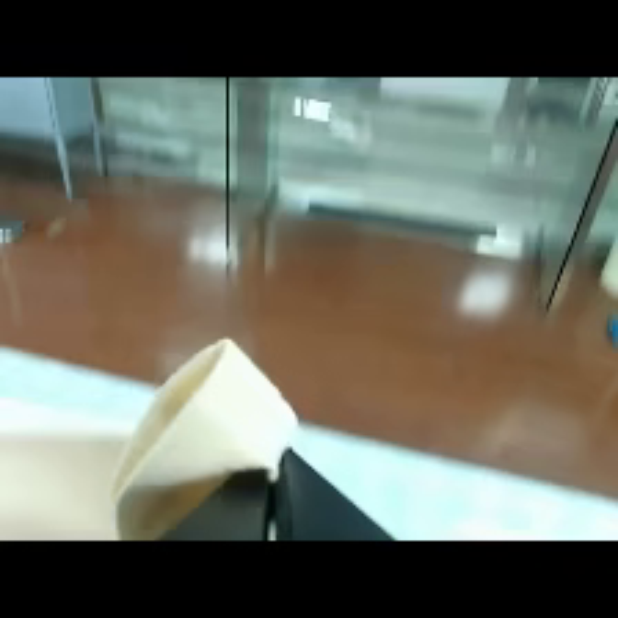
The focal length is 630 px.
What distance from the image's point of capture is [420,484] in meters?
0.852

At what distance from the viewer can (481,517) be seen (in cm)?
81.3

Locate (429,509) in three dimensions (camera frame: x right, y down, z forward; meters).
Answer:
(0.209, 0.216, 0.823)

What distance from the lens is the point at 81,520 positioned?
0.814m

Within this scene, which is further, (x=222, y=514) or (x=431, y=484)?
(x=431, y=484)

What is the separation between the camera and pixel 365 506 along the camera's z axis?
824 mm

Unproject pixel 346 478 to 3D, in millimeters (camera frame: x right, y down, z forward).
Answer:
(106, 183, 856)

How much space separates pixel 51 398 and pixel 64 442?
9.8 cm

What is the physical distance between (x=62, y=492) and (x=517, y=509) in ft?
1.964

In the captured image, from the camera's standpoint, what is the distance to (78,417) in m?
0.940

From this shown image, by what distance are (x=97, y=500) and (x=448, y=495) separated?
1.521ft

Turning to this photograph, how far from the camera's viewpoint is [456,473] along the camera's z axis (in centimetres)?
86.5

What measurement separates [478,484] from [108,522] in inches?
19.35

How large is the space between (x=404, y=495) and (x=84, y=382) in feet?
1.698

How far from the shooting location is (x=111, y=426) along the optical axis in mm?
927

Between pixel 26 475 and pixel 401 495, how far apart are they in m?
0.506

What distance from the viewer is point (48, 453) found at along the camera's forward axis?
88.8cm

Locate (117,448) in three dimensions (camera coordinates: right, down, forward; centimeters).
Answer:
(-21.6, 15.0, 90.2)

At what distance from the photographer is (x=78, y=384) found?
3.266 feet

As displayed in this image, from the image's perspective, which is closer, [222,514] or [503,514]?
[222,514]

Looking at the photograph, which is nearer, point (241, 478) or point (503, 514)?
point (241, 478)
